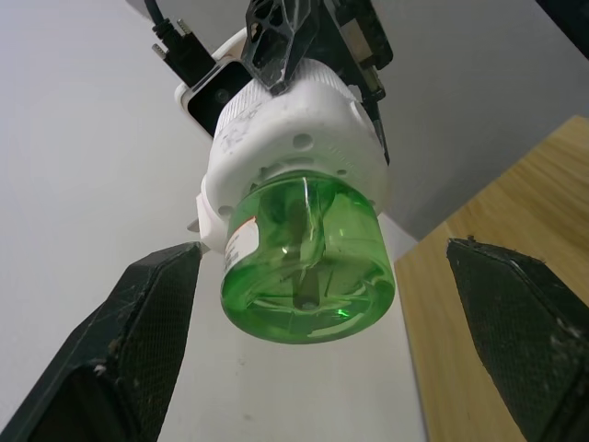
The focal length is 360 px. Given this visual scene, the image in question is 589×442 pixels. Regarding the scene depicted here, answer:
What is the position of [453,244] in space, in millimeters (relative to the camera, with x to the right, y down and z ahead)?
(43, 7, 98)

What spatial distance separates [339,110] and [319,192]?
0.086 feet

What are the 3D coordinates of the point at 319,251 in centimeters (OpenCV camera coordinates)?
(0.6, 0.8, 8.6)

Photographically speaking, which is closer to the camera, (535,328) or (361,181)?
(535,328)

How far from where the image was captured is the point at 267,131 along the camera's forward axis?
10.2 cm

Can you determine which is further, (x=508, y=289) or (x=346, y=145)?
(x=346, y=145)

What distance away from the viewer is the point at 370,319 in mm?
103

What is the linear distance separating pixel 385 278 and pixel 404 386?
0.323 m

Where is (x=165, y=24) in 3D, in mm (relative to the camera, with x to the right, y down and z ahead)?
(-58, -87, 162)

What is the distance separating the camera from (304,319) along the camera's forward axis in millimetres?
100

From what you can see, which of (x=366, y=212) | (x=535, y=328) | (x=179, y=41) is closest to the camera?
(x=535, y=328)

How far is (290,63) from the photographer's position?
0.112 metres

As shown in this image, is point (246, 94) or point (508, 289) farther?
point (246, 94)

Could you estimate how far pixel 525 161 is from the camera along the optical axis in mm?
486

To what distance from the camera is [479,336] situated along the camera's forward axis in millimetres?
87

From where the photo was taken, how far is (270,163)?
106 mm

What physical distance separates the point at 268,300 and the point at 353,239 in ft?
0.090

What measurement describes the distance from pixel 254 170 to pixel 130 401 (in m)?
0.066

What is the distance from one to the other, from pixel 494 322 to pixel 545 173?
45.7cm

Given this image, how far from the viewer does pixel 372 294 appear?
9.7cm

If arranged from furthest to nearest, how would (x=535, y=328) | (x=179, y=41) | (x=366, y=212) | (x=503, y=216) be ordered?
(x=503, y=216) > (x=179, y=41) > (x=366, y=212) > (x=535, y=328)

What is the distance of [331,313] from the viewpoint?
0.327 feet
